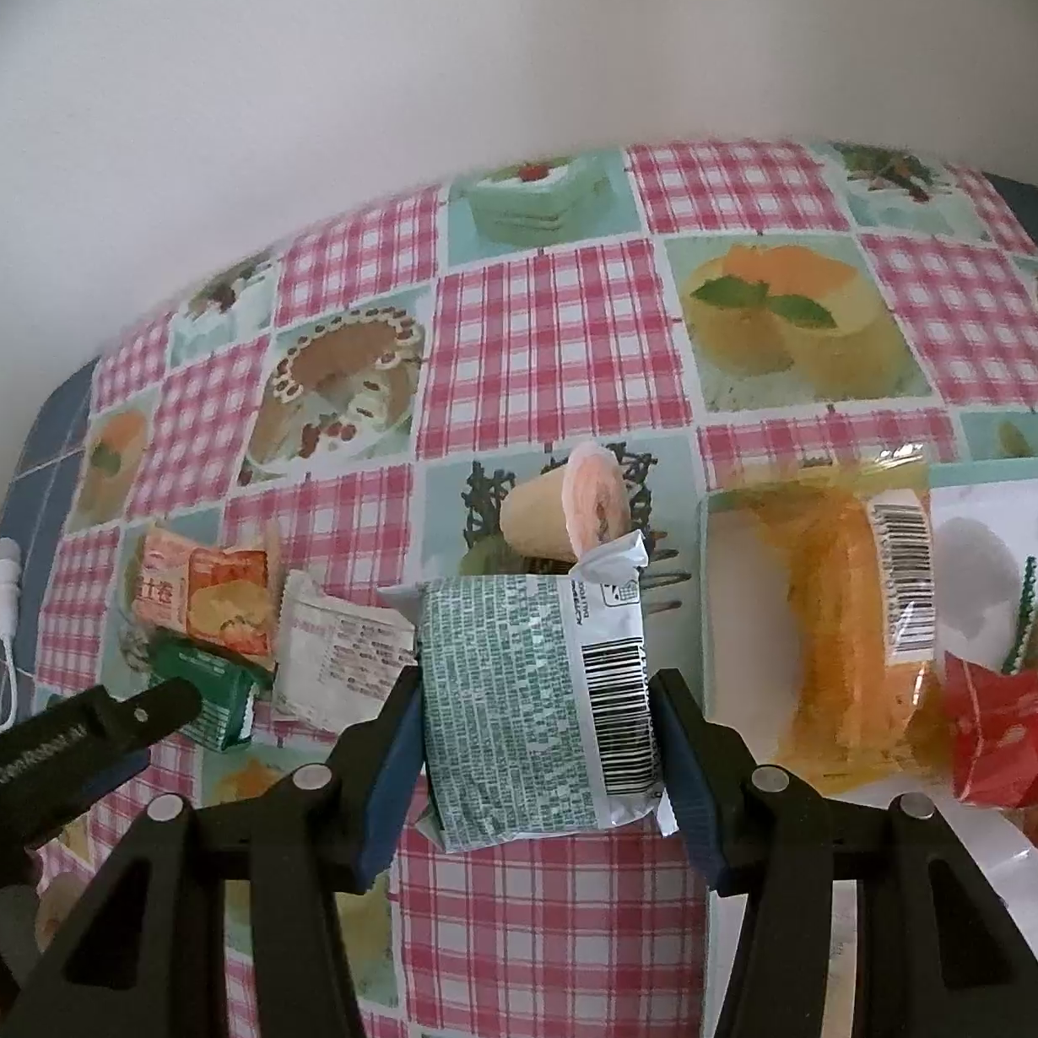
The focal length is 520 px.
Find the true width of the pale green packet at column 542, row 744. In inches, please. Don't use digits. two inches
